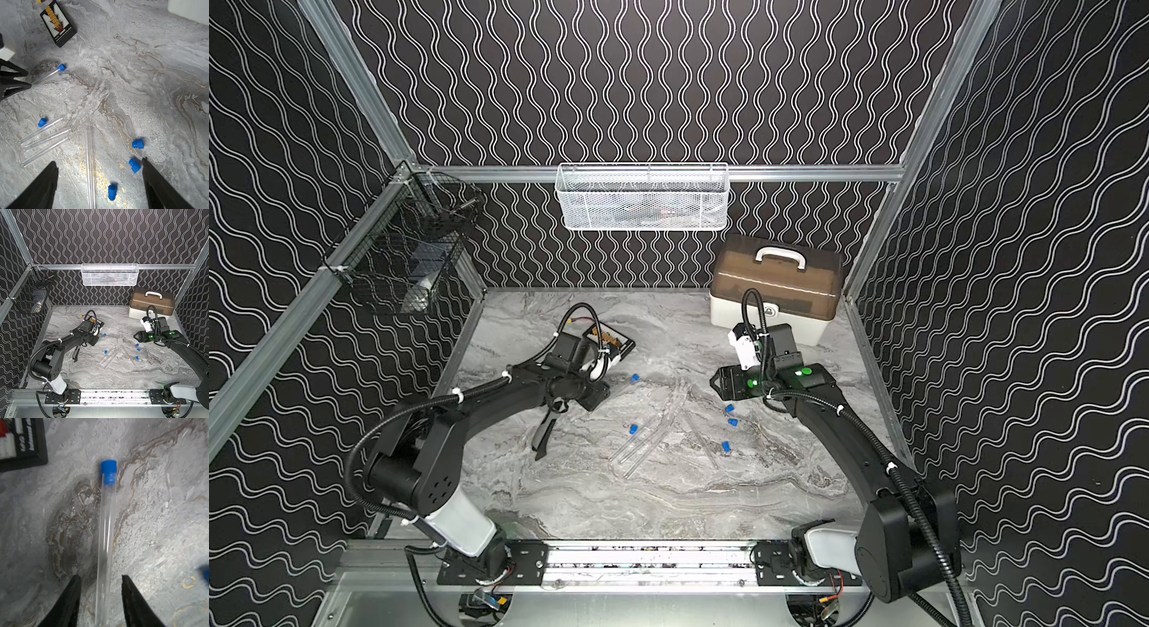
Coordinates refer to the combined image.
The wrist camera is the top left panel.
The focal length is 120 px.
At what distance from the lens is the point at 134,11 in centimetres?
29.3

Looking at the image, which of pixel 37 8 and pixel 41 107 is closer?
pixel 41 107

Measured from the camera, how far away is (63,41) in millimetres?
331

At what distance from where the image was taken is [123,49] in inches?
11.10

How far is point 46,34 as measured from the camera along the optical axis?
0.363 m

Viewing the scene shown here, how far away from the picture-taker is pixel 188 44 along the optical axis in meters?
0.245

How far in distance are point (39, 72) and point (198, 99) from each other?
395 millimetres

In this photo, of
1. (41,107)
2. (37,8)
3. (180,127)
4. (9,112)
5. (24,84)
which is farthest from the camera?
(37,8)

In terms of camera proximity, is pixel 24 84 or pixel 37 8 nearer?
pixel 24 84

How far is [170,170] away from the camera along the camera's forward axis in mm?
214

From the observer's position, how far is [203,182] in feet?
0.651

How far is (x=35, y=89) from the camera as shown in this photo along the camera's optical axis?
335mm

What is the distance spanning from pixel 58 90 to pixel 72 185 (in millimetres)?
215

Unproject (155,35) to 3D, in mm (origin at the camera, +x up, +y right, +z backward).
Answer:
(147, 115, -267)

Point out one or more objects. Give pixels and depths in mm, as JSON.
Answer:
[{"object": "black board", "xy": [58, 27], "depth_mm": 325}, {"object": "lone tube", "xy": [90, 168], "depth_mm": 252}]

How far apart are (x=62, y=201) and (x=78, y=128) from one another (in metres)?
0.150

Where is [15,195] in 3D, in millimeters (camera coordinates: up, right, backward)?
(-214, -224, -291)

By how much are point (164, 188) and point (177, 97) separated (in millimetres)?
205
